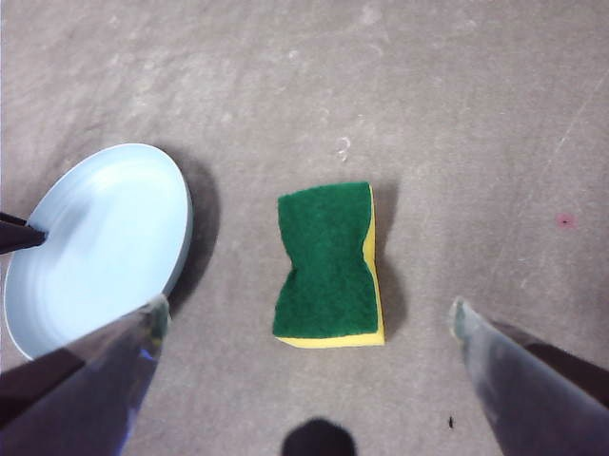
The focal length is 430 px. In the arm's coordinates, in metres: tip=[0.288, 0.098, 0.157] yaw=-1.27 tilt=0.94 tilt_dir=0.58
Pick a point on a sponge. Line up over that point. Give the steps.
Sponge: pixel (328, 303)
Spot straight below the gripper: (398, 386)
Gap right in the image ≈ -0.031 m
Gap up in the image ≈ 0.043 m
Image right, in the arm's axes = (cos(yaw), sin(yaw)) = (cos(-1.27), sin(-1.27)) = (0.296, -0.955)
Image up, in the arm's axes = (-sin(yaw), cos(yaw)) = (0.955, 0.296)
Move = gap right × image right + gap up × image up = -0.031 × (0.296, -0.955) + 0.043 × (0.955, 0.296) = (0.032, 0.042) m
Target = tip + move = (0.288, 0.098) + (0.032, 0.042) = (0.320, 0.140) m
Length of the move = √(0.032² + 0.042²) = 0.053 m
Already lined up (within 0.02 m)? 0.053 ≥ 0.02, so no
